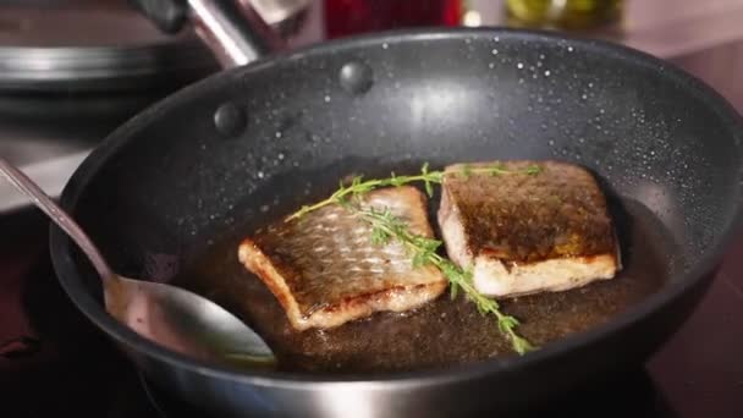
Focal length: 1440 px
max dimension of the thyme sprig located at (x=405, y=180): 10 centimetres
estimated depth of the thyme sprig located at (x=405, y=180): 59 centimetres
